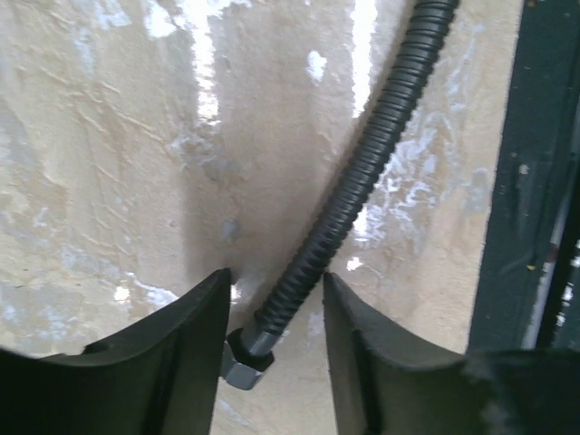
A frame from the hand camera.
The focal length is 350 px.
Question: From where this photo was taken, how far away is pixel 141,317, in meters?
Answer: 0.156

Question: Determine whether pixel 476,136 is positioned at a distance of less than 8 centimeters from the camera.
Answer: no

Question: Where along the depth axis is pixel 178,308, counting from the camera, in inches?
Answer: 3.9

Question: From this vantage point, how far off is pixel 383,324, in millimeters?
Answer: 91

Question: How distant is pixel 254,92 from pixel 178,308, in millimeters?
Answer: 77

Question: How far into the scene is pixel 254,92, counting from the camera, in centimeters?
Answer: 12.5

